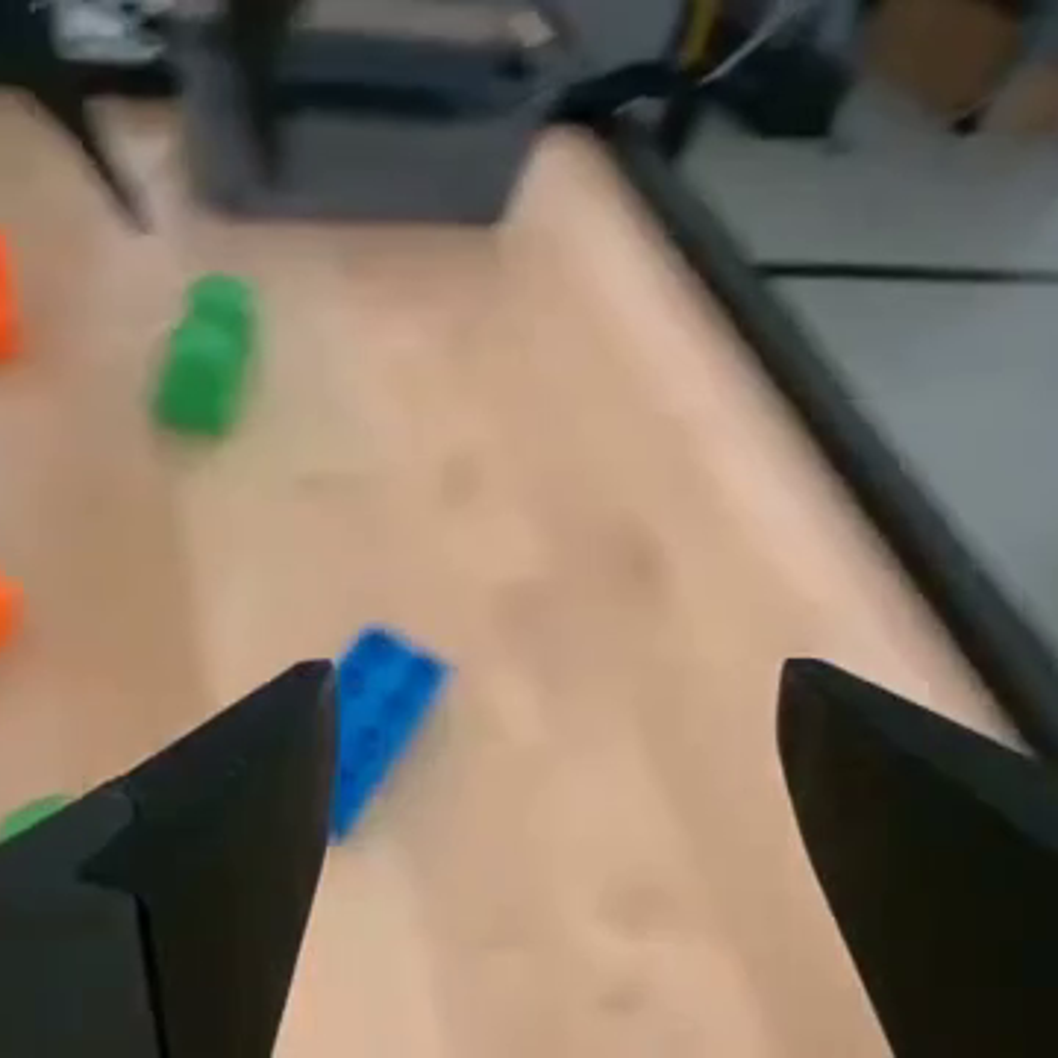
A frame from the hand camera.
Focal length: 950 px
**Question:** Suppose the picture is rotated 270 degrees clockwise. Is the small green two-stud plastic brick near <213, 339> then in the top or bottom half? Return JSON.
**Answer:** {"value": "bottom"}

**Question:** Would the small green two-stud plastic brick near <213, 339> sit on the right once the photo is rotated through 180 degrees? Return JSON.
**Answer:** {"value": "yes"}

